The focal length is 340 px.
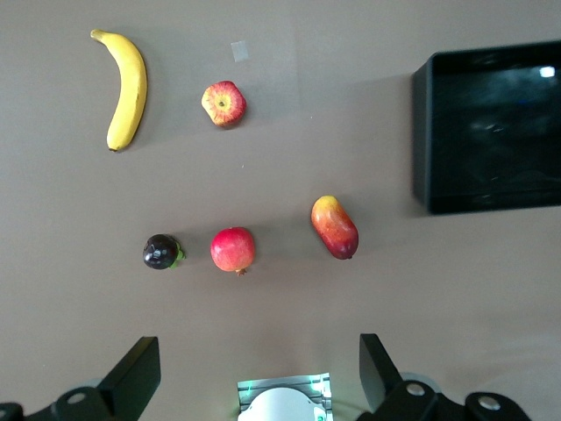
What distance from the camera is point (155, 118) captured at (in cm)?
58.1

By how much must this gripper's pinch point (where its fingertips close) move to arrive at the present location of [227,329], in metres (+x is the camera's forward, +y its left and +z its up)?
(0.516, 0.102, -0.169)

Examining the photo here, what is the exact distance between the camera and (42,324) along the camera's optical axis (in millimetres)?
669

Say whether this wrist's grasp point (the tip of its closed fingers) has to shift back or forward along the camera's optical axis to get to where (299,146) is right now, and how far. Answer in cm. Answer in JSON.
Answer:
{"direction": "forward", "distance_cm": 43.3}

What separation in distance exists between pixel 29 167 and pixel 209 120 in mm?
331

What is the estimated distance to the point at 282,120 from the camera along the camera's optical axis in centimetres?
58.6

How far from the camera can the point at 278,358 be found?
2.294 ft

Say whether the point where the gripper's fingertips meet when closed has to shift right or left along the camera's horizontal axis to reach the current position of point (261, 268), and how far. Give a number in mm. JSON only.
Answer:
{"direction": "left", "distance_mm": 31}

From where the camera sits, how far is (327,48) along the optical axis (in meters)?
0.560

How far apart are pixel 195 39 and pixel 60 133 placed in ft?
0.935

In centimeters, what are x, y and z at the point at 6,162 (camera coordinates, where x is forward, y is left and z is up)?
(59.1, 48.6, 9.1)

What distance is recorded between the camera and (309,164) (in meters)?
0.605

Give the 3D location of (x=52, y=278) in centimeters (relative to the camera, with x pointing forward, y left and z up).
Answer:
(64.6, 44.4, -12.3)

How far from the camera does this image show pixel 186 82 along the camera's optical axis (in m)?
0.569

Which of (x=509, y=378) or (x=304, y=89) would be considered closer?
(x=304, y=89)

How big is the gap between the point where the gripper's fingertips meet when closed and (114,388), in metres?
0.069

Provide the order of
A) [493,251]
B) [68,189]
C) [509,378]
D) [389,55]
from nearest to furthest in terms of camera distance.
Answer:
[389,55] → [68,189] → [493,251] → [509,378]

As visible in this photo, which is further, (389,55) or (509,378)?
(509,378)

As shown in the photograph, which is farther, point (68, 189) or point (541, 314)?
point (541, 314)

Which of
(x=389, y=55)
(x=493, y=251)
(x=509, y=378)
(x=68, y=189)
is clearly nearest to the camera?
(x=389, y=55)

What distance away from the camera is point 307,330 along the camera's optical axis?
0.685 meters

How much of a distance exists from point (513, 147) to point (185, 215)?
605mm

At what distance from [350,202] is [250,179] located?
0.612ft

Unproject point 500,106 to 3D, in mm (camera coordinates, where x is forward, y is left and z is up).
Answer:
(586, -378, 188)

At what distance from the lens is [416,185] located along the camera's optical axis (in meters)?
0.617

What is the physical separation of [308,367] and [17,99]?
729 millimetres

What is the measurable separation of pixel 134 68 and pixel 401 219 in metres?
0.525
